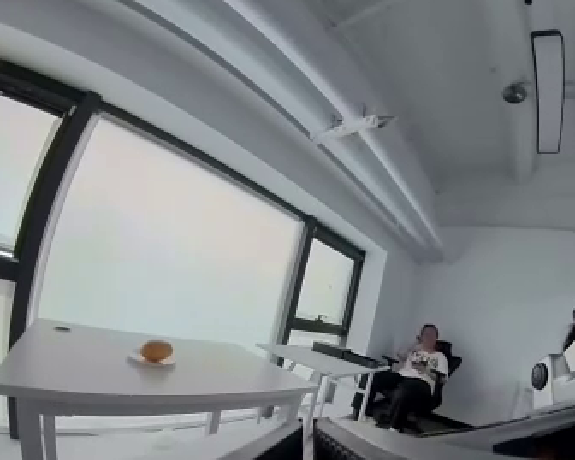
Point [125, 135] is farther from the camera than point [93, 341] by 2.0 ft.
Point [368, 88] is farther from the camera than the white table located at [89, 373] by 5.2 ft.
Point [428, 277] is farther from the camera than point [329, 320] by 1.9 ft.
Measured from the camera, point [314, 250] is 7.1 ft away.
